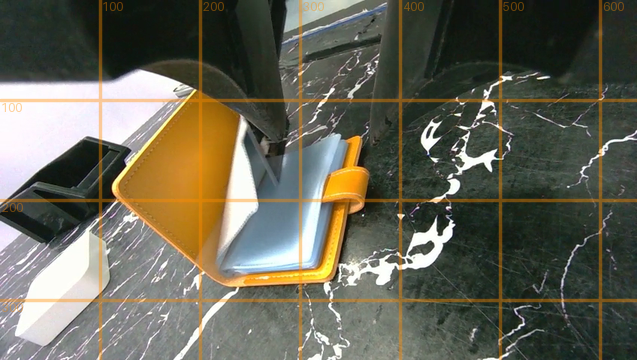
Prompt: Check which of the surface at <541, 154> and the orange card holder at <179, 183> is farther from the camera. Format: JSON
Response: {"result": "orange card holder at <179, 183>"}

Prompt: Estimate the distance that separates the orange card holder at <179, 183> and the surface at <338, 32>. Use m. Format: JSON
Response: {"result_m": 0.351}

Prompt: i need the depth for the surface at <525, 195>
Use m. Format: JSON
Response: {"result_m": 0.131}

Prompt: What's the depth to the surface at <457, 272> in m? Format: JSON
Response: {"result_m": 0.124}

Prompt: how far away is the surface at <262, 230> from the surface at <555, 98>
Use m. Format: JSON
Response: {"result_m": 0.168}

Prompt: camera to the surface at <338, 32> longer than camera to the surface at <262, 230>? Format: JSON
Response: {"result": true}

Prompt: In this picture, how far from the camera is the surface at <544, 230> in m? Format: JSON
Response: {"result_m": 0.117}

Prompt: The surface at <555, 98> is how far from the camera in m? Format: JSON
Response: {"result_m": 0.157}

